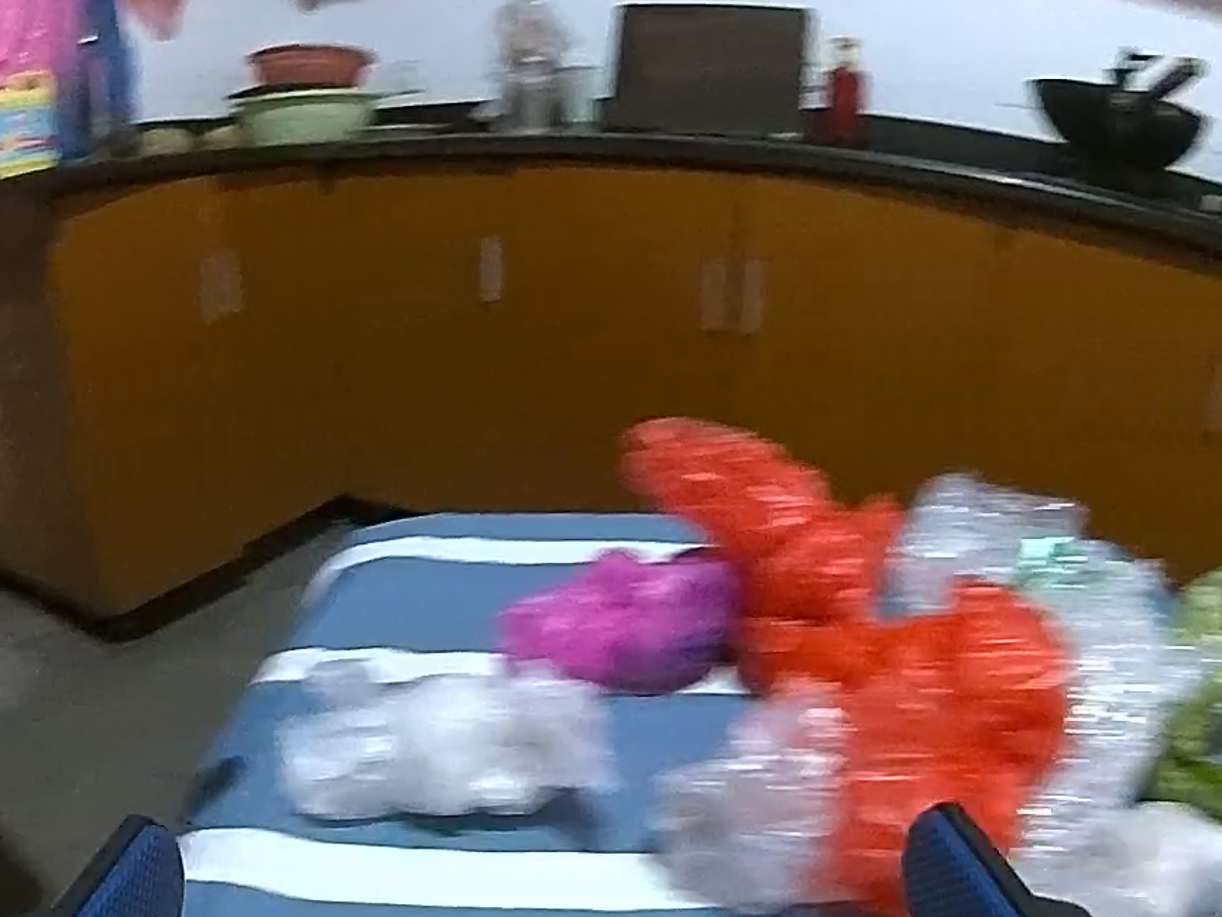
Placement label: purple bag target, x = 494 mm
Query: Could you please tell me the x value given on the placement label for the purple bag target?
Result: The x value given for the purple bag target is 494 mm.
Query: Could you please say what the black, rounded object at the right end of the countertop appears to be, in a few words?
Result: A black wok or pan
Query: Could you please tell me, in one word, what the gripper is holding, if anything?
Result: Nothing
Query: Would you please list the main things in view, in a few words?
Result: Plastic bags, striped surface, cupboards, countertop, bowls, wok
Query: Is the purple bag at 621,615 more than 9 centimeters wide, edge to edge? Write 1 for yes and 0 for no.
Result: 0
